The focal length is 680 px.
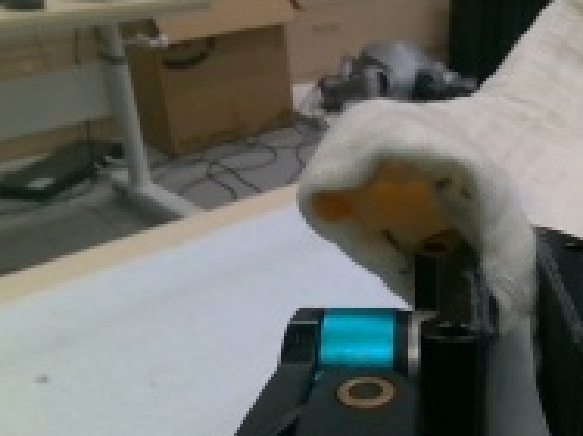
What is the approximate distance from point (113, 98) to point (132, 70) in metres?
0.55

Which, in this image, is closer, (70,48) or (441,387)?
(441,387)

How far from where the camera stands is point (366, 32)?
3.24 m

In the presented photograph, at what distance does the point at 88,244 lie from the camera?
2.03 metres

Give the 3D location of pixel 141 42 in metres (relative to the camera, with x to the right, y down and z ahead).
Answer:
(-0.475, -0.581, 2.430)

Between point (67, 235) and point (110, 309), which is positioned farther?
point (67, 235)

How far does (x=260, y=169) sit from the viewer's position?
2448 mm

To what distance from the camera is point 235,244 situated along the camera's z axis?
0.50 meters

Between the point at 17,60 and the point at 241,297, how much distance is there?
227.3 cm

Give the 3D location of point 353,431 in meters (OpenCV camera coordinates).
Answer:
(0.006, 0.020, 0.064)

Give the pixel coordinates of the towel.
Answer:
(553, 147)

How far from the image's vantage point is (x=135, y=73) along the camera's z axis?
2567mm

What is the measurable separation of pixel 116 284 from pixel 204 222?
4.70 inches

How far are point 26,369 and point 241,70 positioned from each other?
2.33 m

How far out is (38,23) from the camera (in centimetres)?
148.1

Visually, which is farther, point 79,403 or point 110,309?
point 110,309

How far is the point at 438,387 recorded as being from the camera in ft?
0.25

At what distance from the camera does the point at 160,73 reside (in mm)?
2459
